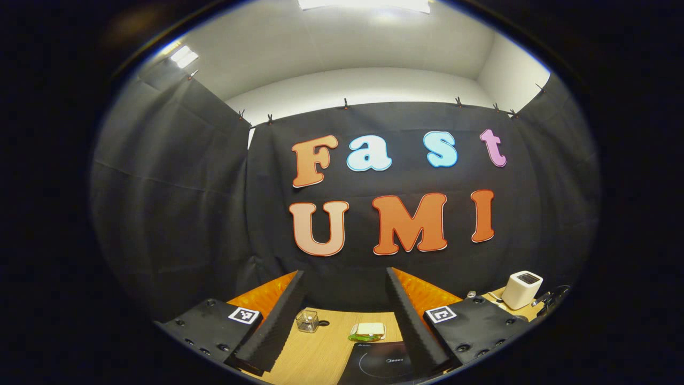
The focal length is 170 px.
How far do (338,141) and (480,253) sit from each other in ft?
3.288

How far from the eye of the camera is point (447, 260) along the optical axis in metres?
0.648

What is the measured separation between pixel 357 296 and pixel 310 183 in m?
0.710

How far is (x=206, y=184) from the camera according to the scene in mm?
680

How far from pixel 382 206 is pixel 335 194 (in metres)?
0.234

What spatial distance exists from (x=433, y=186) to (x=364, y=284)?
62.3cm

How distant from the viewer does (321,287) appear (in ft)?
2.559

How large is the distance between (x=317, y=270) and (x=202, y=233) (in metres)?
0.621

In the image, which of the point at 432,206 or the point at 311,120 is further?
the point at 311,120

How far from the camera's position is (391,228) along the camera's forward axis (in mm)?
720

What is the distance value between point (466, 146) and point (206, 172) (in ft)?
4.513

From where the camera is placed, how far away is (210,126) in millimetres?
691

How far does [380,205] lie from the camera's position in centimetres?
74.7

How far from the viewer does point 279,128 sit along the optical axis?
94.7cm

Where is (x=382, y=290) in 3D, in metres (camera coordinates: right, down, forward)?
(0.200, 0.532, 0.705)

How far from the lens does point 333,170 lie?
2.780 ft

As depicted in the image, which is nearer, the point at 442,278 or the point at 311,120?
the point at 442,278

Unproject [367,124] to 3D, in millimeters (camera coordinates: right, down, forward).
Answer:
(139, -433, 847)

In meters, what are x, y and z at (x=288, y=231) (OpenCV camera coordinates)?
(-0.292, 0.226, 0.885)

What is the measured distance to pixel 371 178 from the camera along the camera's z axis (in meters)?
0.790
